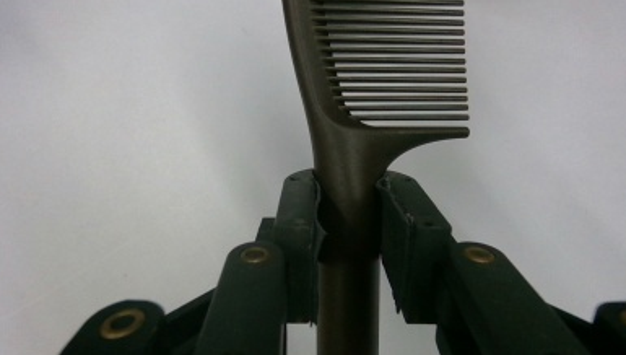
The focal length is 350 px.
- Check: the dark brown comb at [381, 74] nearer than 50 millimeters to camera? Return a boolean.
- False
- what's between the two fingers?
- the handle of the comb is between the two fingers.
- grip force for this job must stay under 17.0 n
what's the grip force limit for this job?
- 17.0 n
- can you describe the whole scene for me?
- a dark brownish comb stands upright with its teeth pointing to the right. two black gripper fingers are on either side of its handle, and the background is a plain pale grey surface.
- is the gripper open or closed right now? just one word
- closed
